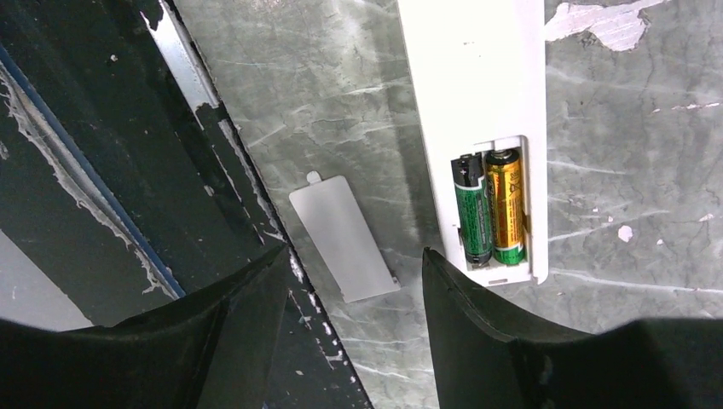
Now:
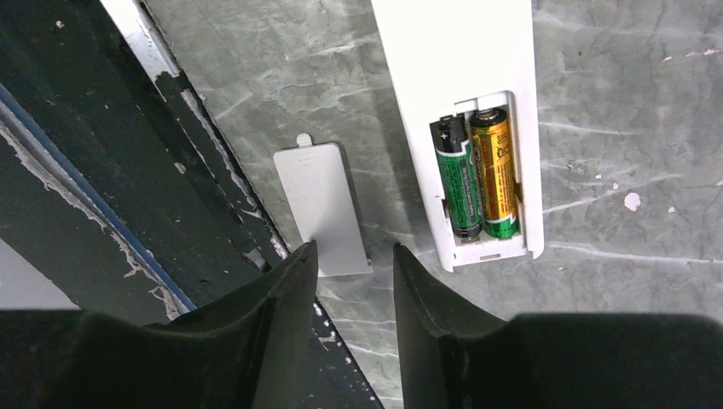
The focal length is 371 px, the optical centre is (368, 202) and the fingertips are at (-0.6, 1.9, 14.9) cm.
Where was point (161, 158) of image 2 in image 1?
[192, 180]
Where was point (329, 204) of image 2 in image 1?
[346, 229]
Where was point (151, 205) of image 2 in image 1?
[176, 225]
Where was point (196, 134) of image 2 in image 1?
[228, 160]
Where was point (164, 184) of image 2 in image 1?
[191, 205]
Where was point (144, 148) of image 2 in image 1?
[176, 171]
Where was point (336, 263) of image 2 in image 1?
[354, 285]
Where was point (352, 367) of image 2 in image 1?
[356, 386]
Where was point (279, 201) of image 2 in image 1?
[300, 224]
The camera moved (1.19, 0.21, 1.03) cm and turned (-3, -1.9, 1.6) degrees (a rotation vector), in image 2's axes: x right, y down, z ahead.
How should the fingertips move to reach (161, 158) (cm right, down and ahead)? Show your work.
Same point in image 1: (192, 180)
Lens distortion: small
Without the rotation = (192, 180) rotated by (3, 1.9, -1.6) degrees = (205, 166)
Shift in x = 205 - 161 = 44 px
Pixels from centre = 205 - 368 = -163 px
Depth = (focal length * move right - pixels from centre * move ahead) / shift = (371 * 1.19 - (-163) * 1.03) / 44 = (441.49 - (-167.89)) / 44 = 609.38 / 44 = 13.8 cm
Right of the camera = (x - centre x) * depth / focal length = (161 - 368) * 13.8 / 371 = -7.7 cm
Down from the camera = (y - centre y) * depth / focal length = (158 - 202) * 13.8 / 371 = -1.6 cm
Offset = (right, down, depth) - fingertips = (-7.7, -1.6, 13.8) - (-0.6, 1.9, 14.9) = (-7.1, -3.5, -1.1) cm
Would the fingertips close on that exact spot? no
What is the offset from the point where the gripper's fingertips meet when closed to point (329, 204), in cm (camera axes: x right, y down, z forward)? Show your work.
Same point in image 1: (346, 229)
Lens distortion: small
Without the rotation = (346, 229) rotated by (3, 1.9, -1.6) degrees = (359, 210)
Shift in x = 359 - 329 = 30 px
Pixels from centre = 359 - 368 = -9 px
Depth = (focal length * move right - pixels from centre * move ahead) / shift = (371 * 1.19 - (-9) * 1.03) / 30 = (441.49 - (-9.27)) / 30 = 450.76 / 30 = 15.0 cm
Right of the camera = (x - centre x) * depth / focal length = (329 - 368) * 15.0 / 371 = -1.6 cm
Down from the camera = (y - centre y) * depth / focal length = (204 - 202) * 15.0 / 371 = 0.1 cm
Offset = (right, down, depth) - fingertips = (-1.6, 0.1, 15.0) - (-0.6, 1.9, 14.9) = (-1.0, -1.8, 0.1) cm
Would the fingertips close on that exact spot? maybe
